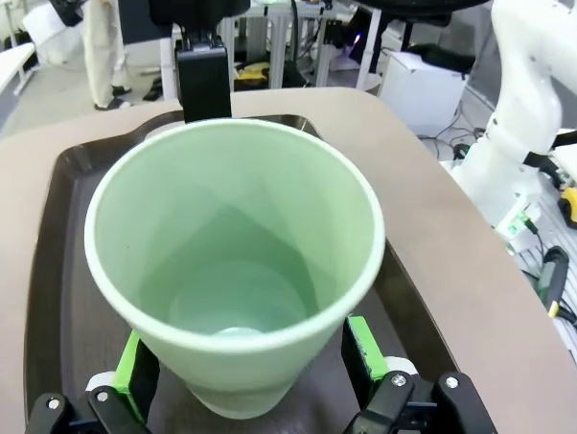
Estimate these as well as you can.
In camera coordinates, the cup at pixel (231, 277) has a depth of 0.153 m.
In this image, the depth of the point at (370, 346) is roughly 0.113 m.
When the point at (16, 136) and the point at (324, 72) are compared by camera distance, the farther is the point at (324, 72).
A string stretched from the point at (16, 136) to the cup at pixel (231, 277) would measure 0.444 m.
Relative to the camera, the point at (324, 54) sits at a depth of 1.802 m.
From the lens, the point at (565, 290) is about 0.478 m away.
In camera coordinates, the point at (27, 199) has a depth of 0.303 m.
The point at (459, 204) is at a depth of 0.367 m.
